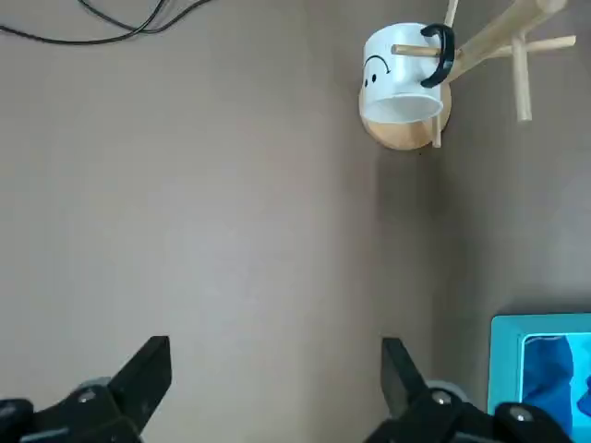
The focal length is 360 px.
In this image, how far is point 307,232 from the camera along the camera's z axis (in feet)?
2.02

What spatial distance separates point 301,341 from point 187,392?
22.6 centimetres

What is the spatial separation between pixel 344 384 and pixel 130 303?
16.06 inches

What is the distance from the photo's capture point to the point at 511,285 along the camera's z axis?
633 mm

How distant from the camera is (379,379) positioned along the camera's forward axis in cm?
64.9

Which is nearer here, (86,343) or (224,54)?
(224,54)

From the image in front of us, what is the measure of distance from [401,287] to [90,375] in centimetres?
57.5

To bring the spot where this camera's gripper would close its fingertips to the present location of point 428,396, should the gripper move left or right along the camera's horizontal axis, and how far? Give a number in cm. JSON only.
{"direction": "right", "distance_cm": 4.4}

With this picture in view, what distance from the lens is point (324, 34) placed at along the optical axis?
1.894ft

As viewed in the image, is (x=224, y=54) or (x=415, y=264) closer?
(x=224, y=54)

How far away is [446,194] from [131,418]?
0.60 m

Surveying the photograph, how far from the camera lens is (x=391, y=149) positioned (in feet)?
1.97

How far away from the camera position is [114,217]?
1.984ft

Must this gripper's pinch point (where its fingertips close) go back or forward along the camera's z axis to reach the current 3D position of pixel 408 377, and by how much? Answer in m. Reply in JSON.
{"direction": "back", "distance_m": 0.048}

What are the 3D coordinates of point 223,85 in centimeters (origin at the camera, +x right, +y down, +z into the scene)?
(-12.1, -23.1, 58.4)

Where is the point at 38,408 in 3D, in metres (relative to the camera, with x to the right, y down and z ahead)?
(-0.465, 0.327, 0.640)

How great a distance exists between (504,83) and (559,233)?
0.28 metres

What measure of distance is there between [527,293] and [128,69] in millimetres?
784

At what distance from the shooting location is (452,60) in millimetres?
352

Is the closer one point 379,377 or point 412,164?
point 412,164

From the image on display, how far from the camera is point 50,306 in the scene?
62.0cm

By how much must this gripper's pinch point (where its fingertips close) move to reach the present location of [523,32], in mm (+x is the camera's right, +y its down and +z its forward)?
(190, -207, 130)

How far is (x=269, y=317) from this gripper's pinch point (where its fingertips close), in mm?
488

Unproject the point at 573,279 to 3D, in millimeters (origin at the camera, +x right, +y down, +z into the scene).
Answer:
(494, 94, 633)

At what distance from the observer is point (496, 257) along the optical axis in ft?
2.06
